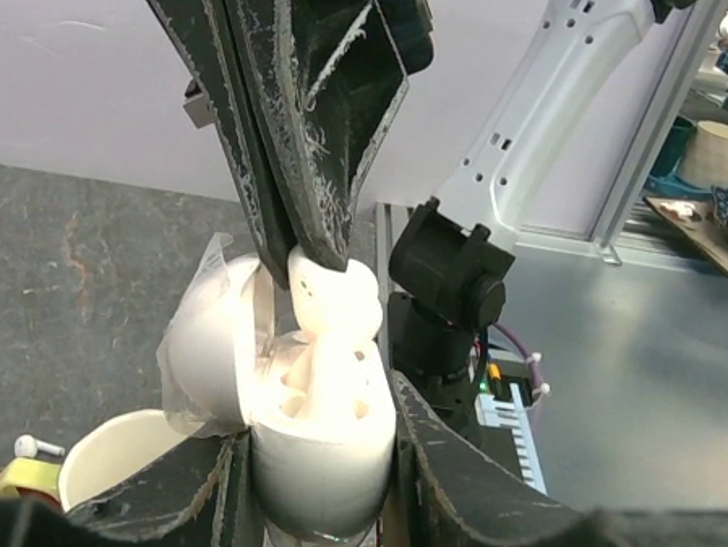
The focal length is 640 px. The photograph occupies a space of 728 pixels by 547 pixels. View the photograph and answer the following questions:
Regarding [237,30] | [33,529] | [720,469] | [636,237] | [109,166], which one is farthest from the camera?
[636,237]

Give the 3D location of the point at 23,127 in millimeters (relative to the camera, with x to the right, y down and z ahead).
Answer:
(-416, -178, 762)

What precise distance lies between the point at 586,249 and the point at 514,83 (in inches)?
15.96

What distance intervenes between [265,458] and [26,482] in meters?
0.25

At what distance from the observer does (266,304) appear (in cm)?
12.3

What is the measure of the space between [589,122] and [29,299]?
639 mm

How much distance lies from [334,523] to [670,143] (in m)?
1.07

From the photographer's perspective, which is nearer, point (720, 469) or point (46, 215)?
point (720, 469)

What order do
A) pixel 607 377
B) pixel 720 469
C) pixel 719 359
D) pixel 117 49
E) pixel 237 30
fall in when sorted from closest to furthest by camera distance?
pixel 237 30 < pixel 720 469 < pixel 607 377 < pixel 719 359 < pixel 117 49

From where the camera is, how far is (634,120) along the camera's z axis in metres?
0.77

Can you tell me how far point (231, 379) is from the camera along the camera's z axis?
0.328 ft

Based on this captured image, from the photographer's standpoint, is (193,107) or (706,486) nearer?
(193,107)

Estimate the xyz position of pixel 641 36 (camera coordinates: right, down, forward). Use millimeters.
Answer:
(192, -164, 457)

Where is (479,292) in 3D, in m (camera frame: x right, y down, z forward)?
(0.084, 0.015, 0.474)

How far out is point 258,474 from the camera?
102 millimetres

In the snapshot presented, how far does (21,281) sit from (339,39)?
0.52 meters

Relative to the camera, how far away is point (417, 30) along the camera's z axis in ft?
0.58

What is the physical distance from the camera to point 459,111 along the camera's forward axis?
2.525ft

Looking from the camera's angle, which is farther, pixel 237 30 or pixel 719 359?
pixel 719 359

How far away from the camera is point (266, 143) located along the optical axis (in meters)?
0.13

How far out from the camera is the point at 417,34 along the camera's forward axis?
179mm

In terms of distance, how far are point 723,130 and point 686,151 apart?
5.9 cm

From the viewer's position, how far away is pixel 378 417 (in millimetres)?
100
